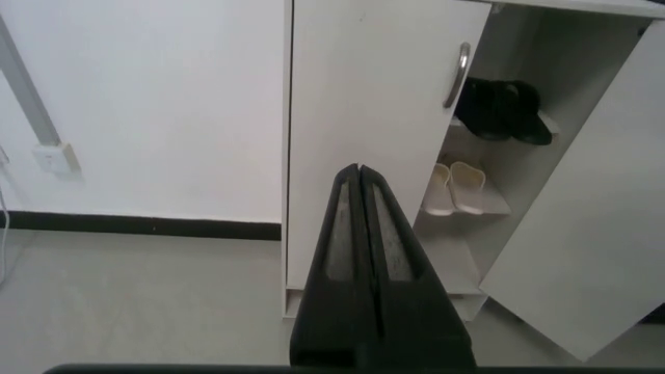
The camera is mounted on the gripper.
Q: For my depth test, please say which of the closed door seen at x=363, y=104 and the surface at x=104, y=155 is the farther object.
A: surface at x=104, y=155
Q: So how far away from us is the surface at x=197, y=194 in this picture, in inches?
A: 33.5
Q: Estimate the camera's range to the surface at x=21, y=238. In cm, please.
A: 87.7
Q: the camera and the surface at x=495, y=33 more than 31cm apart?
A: yes
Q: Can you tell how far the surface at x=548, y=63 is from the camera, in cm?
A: 59.9
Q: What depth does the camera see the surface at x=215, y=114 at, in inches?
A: 28.4
